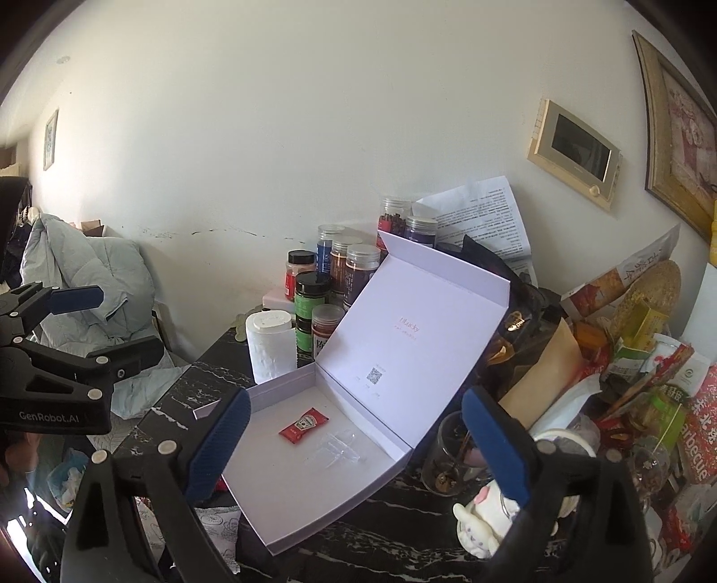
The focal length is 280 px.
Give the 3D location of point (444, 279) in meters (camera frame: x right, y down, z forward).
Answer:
(0.131, -0.046, 0.394)

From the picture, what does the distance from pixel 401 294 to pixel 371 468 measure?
10.46 inches

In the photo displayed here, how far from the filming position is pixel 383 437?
366 mm

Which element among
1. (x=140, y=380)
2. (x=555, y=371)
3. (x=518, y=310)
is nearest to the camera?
(x=518, y=310)

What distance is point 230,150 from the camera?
54.4 cm

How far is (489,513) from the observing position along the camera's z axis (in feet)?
0.663

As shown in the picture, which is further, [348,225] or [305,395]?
[348,225]

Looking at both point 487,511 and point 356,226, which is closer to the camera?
point 487,511

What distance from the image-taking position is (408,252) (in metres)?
0.417

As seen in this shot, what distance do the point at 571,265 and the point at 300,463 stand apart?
2.154 ft

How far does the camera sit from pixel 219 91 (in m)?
0.468

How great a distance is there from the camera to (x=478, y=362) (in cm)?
33.1

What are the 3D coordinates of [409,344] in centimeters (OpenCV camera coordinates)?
(7.6, 4.8, 38.4)

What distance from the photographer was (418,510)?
0.292 metres

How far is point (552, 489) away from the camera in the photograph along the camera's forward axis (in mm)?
48

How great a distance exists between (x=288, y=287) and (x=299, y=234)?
0.125 m

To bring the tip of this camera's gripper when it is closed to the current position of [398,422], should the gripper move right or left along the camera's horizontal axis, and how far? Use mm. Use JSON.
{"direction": "right", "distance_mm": 56}

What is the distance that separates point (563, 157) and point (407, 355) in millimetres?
504

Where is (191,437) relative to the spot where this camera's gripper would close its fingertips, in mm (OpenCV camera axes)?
(-54, 5, -58)

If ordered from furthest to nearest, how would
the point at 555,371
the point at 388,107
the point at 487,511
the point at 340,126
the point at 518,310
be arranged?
the point at 340,126 > the point at 388,107 > the point at 555,371 > the point at 518,310 > the point at 487,511

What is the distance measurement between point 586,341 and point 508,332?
0.894 ft

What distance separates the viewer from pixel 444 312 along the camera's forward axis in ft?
1.227

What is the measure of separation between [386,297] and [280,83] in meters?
0.538

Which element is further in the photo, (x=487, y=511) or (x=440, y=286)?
(x=440, y=286)

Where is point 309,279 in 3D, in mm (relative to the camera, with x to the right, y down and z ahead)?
(-87, -59, 517)

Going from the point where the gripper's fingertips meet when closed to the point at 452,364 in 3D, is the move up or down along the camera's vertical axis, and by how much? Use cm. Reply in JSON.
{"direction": "down", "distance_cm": 3.5}

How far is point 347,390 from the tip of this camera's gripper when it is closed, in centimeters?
29.3
